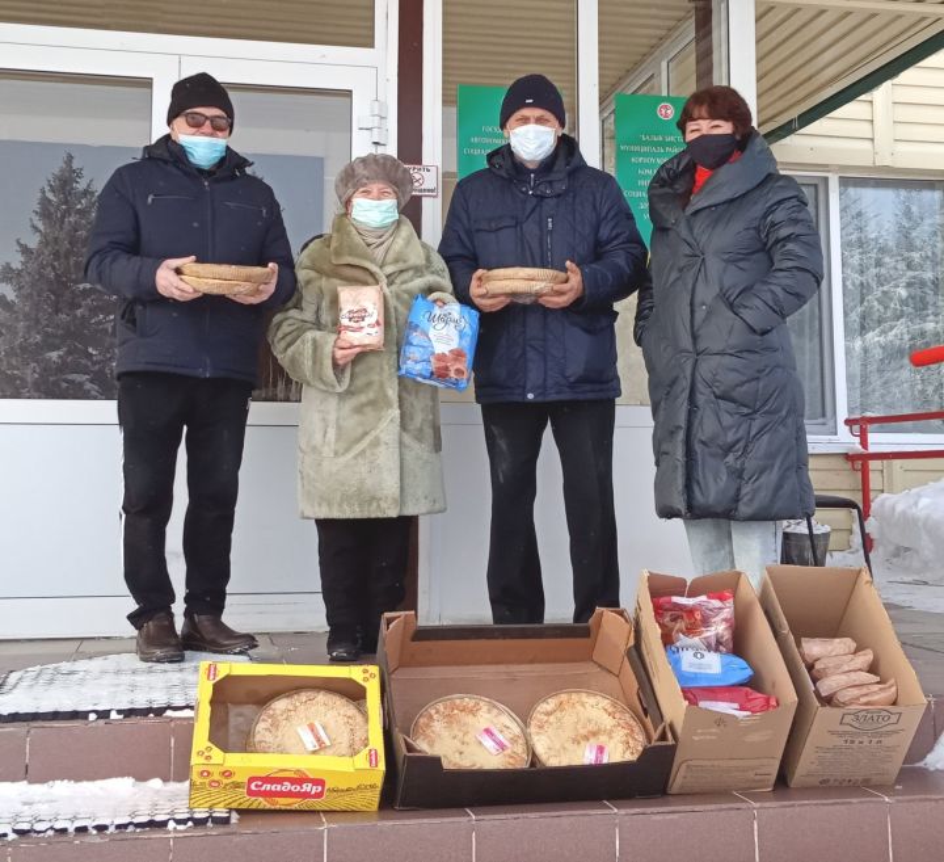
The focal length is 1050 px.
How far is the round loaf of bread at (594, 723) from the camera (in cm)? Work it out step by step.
Edges: (526, 732), (643, 726)
Real size ≈ 27.9 cm
Size in the image = √((643 - 526)² + (732 - 726)²) = 117 px
Depth = focal length · real size / size in the image = 1050 · 27.9 / 117 = 250.4 cm
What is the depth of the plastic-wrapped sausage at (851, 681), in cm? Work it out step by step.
Edges: (818, 694), (875, 674)
Real size ≈ 14.5 cm
Size in the image = √((875 - 818)² + (694 - 674)²) = 60 px
Depth = focal length · real size / size in the image = 1050 · 14.5 / 60 = 253.8 cm
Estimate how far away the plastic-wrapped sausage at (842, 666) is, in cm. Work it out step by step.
Edges: (811, 670), (873, 658)
Real size ≈ 15.5 cm
Size in the image = √((873 - 811)² + (670 - 658)²) = 63 px
Depth = focal length · real size / size in the image = 1050 · 15.5 / 63 = 258.3 cm
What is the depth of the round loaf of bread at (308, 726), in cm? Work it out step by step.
Edges: (252, 725), (368, 729)
Real size ≈ 26.8 cm
Size in the image = √((368 - 252)² + (729 - 725)²) = 116 px
Depth = focal length · real size / size in the image = 1050 · 26.8 / 116 = 242.6 cm
